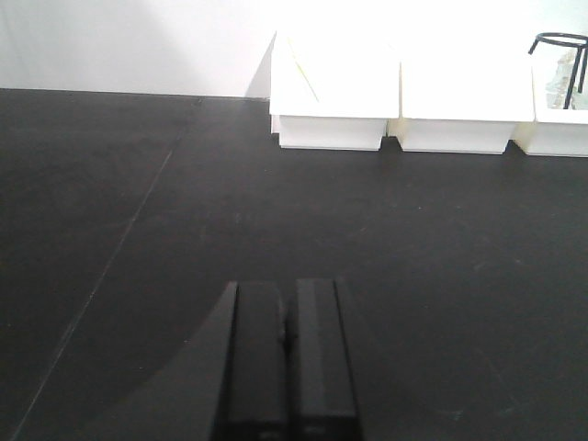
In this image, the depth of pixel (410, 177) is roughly 52 cm.
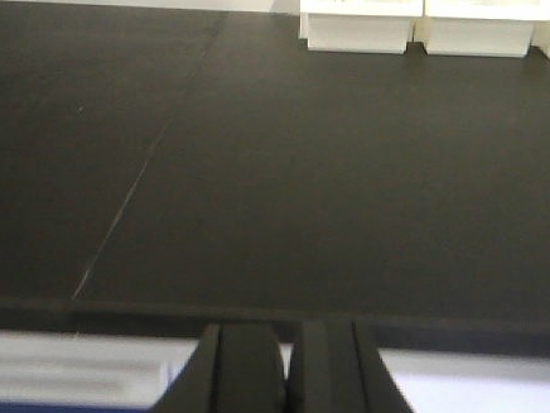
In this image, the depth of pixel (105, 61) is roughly 76 cm.
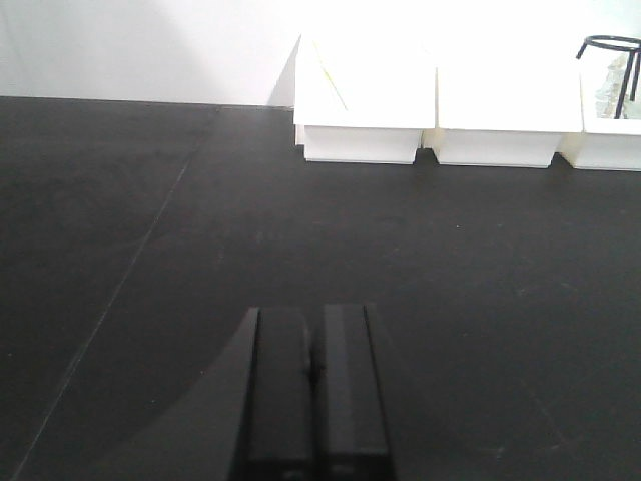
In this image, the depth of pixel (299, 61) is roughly 55 cm.
